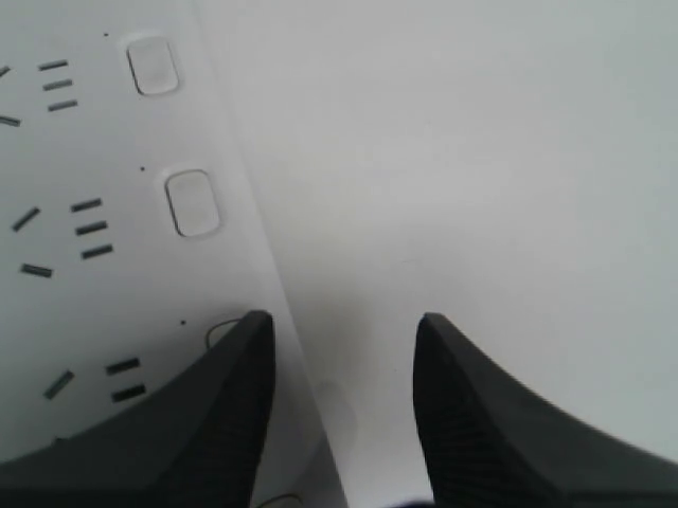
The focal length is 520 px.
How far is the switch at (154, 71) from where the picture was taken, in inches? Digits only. 5.8
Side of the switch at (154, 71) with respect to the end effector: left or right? left
